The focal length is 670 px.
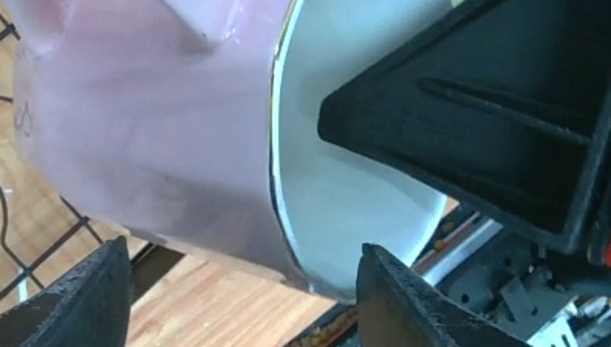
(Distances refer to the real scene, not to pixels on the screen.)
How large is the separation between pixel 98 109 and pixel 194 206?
34mm

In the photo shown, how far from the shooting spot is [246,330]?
0.382 m

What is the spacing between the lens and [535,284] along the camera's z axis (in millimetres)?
457

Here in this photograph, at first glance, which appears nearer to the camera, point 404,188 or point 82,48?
point 82,48

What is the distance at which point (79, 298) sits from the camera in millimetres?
104

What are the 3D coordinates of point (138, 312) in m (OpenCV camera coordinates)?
(-0.091, 0.075, 0.356)

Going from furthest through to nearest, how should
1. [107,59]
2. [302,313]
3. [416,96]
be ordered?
1. [302,313]
2. [416,96]
3. [107,59]

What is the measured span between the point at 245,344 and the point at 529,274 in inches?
7.82

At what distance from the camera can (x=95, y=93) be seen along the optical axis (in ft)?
0.492

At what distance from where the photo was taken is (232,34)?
0.405 ft

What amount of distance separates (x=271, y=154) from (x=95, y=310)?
0.133ft

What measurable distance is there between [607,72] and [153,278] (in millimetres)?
268

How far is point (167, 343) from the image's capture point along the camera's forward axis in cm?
36.3

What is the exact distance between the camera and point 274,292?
389 millimetres

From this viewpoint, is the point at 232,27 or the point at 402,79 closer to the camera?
the point at 232,27

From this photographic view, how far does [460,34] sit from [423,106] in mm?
20

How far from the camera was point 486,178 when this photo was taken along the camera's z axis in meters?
0.165

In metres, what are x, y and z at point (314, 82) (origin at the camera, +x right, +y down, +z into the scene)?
(0.002, -0.026, 0.190)

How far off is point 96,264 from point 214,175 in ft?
0.092

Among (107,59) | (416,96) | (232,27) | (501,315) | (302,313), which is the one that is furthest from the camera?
(501,315)

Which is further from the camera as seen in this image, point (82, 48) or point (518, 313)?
point (518, 313)

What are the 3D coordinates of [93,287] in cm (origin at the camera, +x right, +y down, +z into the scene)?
(-3.6, 1.9, 10.9)

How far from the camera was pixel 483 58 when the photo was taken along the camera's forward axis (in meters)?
0.160
